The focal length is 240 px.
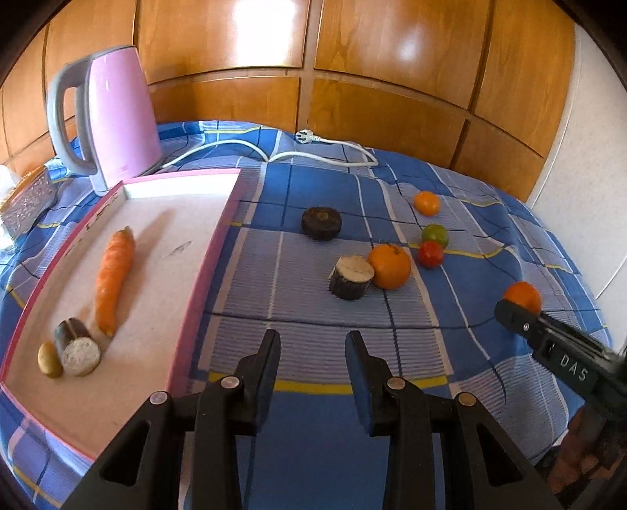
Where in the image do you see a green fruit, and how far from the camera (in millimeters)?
(435, 234), 235 millimeters

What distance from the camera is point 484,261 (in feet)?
0.834

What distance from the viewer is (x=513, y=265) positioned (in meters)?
0.223

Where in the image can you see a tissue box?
(25, 200)

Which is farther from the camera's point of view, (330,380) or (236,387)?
(330,380)

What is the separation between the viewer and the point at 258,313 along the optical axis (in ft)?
0.548

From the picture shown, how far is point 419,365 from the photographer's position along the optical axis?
152 mm

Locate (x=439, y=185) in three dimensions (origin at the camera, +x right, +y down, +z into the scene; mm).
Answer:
(241, -166, 387)

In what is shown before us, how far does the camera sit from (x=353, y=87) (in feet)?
1.212

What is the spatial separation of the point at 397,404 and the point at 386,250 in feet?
0.470

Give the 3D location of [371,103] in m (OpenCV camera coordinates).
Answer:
(0.123, -0.348, 0.394)

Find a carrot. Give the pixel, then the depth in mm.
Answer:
[113, 274], 146 mm

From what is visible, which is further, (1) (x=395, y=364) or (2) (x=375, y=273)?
(2) (x=375, y=273)

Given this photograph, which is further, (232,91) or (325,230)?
(232,91)

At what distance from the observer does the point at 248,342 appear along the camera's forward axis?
151 mm

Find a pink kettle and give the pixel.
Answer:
[106, 117]

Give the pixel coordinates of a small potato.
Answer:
(49, 359)

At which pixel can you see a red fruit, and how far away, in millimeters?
[430, 254], 219 millimeters

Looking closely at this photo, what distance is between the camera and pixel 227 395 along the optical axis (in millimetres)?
71

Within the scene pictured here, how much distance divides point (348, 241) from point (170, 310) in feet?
0.577

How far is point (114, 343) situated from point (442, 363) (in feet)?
0.801

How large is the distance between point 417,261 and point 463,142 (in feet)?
1.480

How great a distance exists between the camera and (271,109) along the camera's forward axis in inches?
15.83
